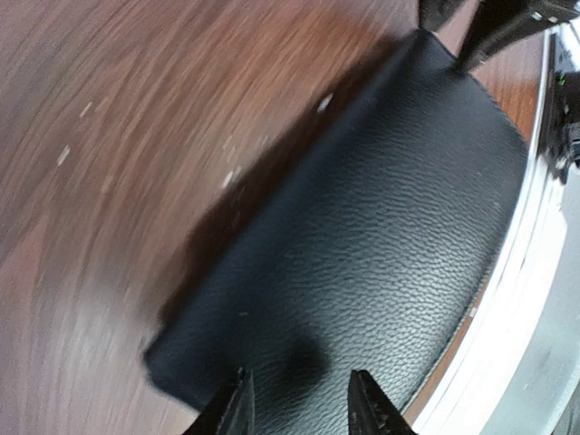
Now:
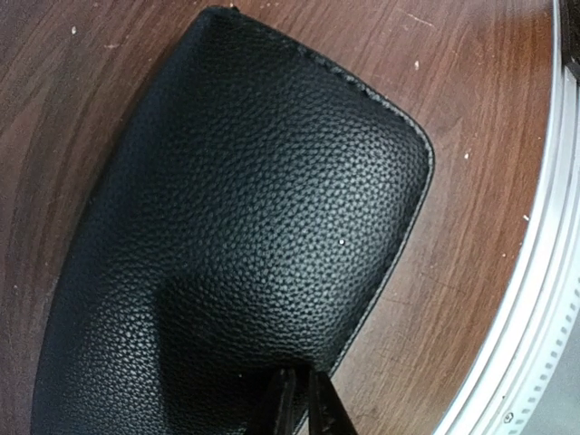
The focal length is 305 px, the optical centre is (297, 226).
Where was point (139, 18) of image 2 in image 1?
[132, 152]
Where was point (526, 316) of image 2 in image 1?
[463, 383]
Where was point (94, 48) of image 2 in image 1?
[89, 183]
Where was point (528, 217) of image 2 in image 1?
[475, 310]
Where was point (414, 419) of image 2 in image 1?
out of view
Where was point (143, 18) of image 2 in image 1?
[137, 153]
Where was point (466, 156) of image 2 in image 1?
hidden
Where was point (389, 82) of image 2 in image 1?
hidden
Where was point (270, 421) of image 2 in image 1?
on the gripper
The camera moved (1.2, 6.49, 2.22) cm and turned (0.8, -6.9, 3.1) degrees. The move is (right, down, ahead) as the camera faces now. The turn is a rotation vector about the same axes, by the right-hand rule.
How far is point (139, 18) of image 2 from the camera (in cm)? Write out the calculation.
Match in image 1: (132, 152)
Lens distortion: too large to triangulate
Depth by eye ~ 10.0 cm
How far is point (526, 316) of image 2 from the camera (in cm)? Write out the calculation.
Match in image 1: (463, 383)
Lens distortion: too large to triangulate
Depth by eye ~ 16.8 cm
